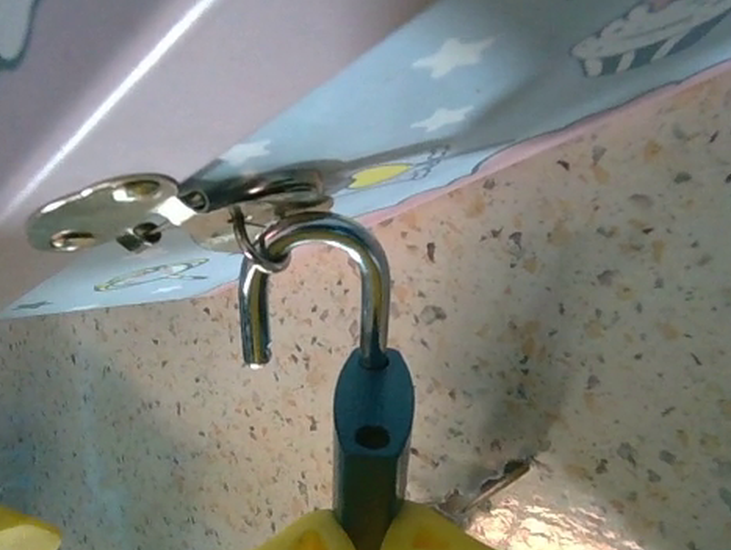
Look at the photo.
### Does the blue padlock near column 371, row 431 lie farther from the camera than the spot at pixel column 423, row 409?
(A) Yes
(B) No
B

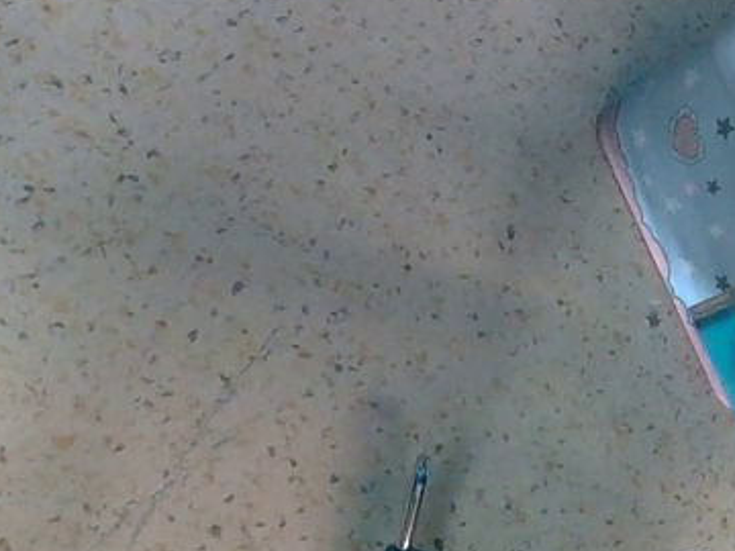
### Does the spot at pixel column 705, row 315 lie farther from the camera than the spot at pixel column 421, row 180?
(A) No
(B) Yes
A

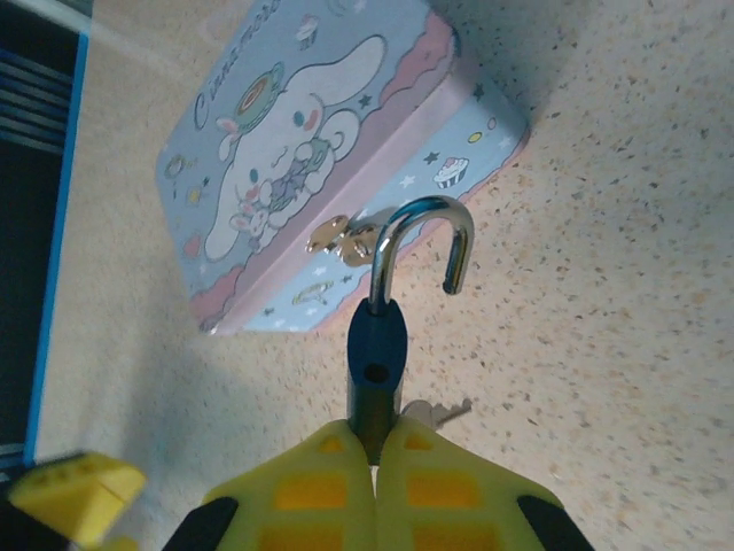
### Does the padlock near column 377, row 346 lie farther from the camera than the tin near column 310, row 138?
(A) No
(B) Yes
A

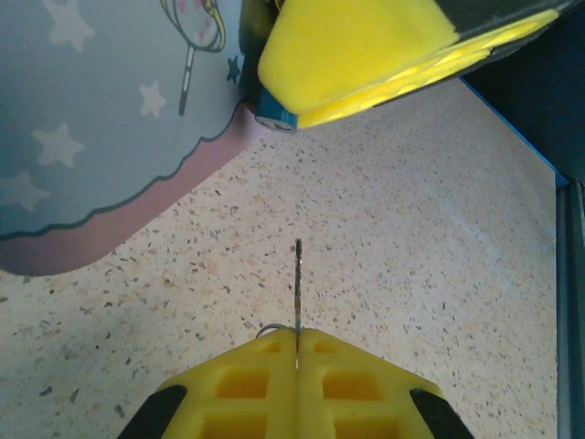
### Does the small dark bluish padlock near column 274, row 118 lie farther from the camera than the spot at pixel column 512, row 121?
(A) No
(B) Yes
A

